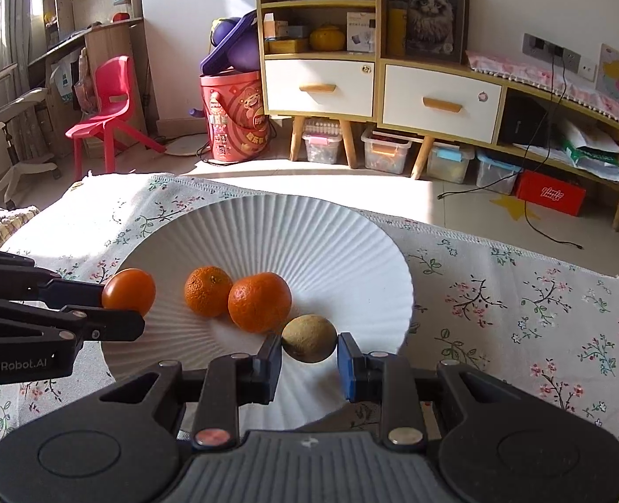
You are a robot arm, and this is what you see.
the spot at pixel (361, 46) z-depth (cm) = 94.2
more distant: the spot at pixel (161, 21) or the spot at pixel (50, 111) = spot at pixel (50, 111)
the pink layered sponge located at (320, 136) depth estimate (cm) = Not in frame
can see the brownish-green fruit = Yep
